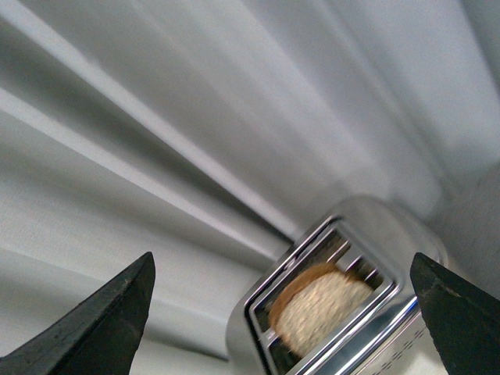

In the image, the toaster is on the right.
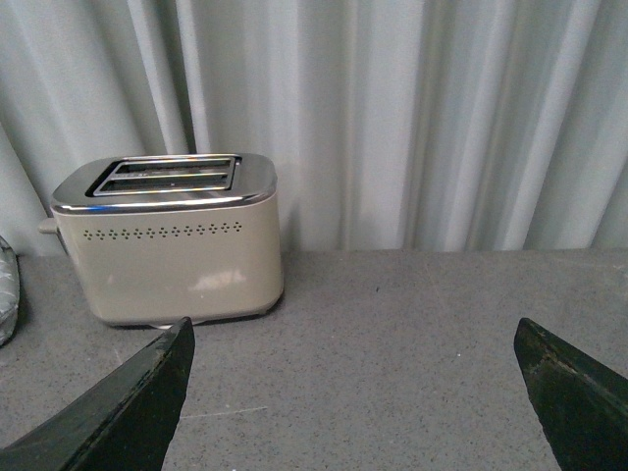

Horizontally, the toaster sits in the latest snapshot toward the left.
